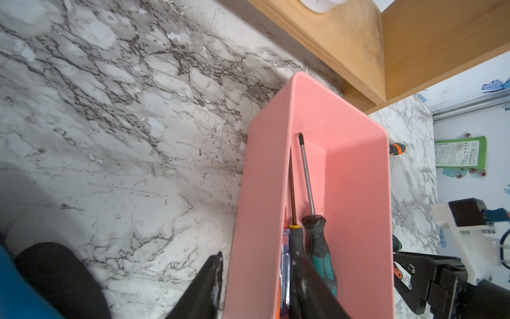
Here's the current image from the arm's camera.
**from the fingertips, is the pink box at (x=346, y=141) under 9 cm away
Return a boolean.**
false

